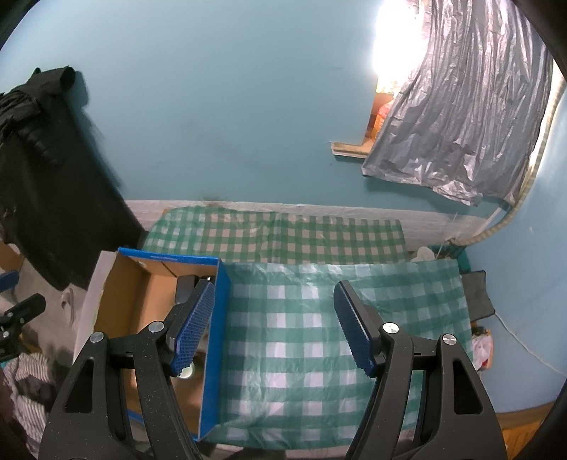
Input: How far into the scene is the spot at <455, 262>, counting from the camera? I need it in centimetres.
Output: 44.2
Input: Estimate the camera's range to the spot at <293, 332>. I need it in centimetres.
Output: 38.4
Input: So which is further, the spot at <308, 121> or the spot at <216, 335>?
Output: spot at <308, 121>
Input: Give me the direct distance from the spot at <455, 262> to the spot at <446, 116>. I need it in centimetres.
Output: 44.6
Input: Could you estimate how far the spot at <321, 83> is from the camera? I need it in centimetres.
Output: 50.3
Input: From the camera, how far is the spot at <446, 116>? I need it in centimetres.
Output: 45.6
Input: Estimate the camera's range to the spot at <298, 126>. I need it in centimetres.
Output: 63.4
